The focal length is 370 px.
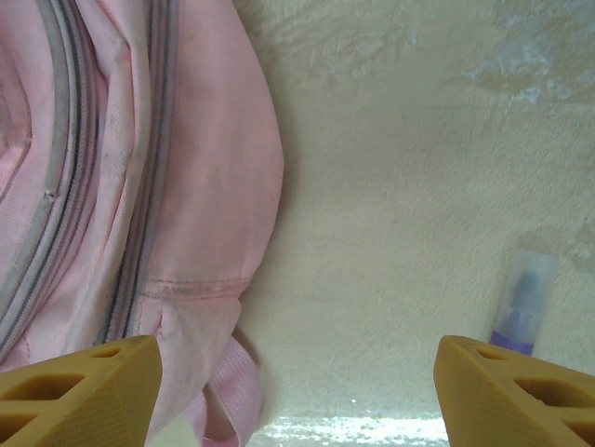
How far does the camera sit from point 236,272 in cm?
16.9

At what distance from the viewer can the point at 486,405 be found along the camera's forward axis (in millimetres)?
70

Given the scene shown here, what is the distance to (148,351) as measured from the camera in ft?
0.289

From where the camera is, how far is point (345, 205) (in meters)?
0.180

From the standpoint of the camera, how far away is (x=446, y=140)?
0.163 meters

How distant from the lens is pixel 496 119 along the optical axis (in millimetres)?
156

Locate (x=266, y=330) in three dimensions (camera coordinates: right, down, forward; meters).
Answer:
(-0.015, 0.058, 0.194)

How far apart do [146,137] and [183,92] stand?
0.031 meters

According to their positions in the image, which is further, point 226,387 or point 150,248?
point 226,387

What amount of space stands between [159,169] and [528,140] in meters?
0.151

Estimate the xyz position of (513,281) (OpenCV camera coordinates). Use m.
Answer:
(0.092, 0.025, 0.153)

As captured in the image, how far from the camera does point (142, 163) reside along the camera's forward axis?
0.433 feet

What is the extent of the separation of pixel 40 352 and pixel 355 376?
0.140 meters

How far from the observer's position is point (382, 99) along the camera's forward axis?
174mm

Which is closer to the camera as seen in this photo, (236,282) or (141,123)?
(141,123)

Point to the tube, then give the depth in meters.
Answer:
[524,297], 0.152 meters

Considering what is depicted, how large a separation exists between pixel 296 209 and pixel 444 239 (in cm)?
7.3

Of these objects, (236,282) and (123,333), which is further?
(236,282)
